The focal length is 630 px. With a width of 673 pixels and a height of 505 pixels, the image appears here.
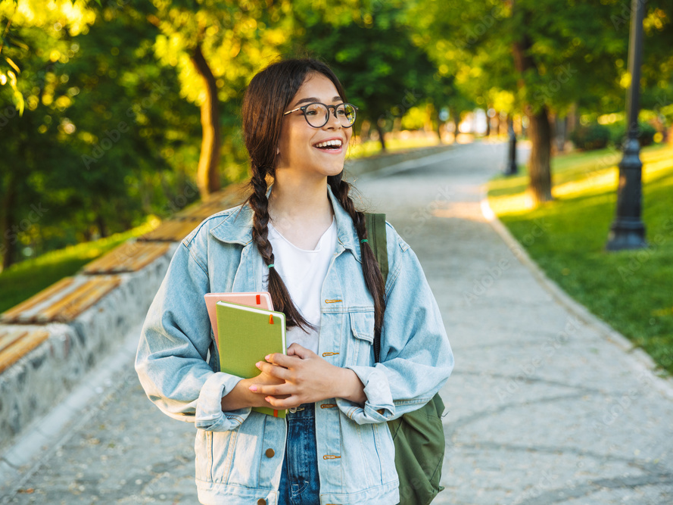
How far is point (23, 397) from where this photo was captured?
3842mm

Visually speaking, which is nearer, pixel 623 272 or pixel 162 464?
pixel 162 464

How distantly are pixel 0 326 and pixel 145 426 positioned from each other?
51.8 inches

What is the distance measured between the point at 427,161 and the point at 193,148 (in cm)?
1543

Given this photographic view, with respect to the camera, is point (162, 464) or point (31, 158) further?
point (31, 158)

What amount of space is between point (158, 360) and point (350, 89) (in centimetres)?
2216

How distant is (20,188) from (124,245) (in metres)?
8.55

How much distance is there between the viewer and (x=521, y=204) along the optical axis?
16074 mm

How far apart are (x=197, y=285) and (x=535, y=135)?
14.7 metres

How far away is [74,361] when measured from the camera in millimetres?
4590

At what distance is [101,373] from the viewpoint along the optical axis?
495 centimetres

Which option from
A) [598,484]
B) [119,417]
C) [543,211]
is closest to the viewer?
[598,484]

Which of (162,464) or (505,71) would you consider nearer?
(162,464)

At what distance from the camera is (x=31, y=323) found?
4515 millimetres

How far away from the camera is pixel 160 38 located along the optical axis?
1060cm

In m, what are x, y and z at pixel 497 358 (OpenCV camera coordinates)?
(1.46, 0.96, 5.77)

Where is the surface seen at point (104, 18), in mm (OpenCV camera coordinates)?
(-3597, -3620, 9747)

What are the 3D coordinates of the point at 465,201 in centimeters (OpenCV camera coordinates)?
(365, -145, 1796)

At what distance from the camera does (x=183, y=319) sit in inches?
71.9

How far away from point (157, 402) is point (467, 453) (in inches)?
106

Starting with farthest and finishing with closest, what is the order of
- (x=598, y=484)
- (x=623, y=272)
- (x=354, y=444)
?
(x=623, y=272), (x=598, y=484), (x=354, y=444)

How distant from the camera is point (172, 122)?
1820cm

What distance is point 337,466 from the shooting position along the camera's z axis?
179 centimetres
